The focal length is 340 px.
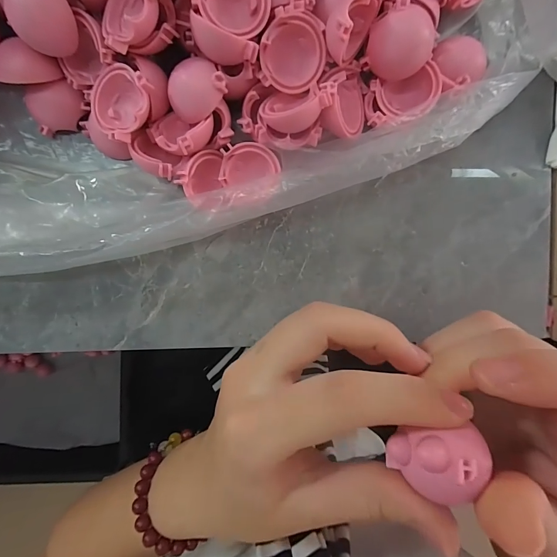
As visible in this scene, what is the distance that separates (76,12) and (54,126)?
54 millimetres

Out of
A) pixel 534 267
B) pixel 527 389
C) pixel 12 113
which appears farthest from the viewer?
pixel 534 267

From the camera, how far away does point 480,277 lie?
0.625ft

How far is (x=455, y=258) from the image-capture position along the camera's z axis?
0.19 metres

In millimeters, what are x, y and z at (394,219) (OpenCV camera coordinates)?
(65, -34, 186)

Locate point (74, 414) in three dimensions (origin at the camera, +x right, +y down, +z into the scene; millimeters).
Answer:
(-493, 324, 845)

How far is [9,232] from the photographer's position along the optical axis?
153mm

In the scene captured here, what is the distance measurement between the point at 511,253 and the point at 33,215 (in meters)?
0.25

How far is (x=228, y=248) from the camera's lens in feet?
0.60

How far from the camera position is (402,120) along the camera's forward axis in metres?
0.15

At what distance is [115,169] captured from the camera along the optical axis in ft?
0.56

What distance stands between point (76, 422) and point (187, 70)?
3.117ft

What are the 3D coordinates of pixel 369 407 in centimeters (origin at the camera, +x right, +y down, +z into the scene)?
(2.9, 4.0, 11.0)

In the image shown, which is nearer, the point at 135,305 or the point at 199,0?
the point at 199,0

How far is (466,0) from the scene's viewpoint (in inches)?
6.17

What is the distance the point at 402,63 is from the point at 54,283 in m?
0.20

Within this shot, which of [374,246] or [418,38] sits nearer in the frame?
[418,38]

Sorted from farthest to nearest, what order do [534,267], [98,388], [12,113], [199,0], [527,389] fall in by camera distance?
[98,388] → [534,267] → [12,113] → [199,0] → [527,389]

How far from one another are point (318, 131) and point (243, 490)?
153 millimetres

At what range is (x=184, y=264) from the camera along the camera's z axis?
182 mm

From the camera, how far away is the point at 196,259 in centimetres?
18.2

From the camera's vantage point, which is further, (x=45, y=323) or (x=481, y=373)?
(x=45, y=323)

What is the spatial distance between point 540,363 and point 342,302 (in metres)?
0.10
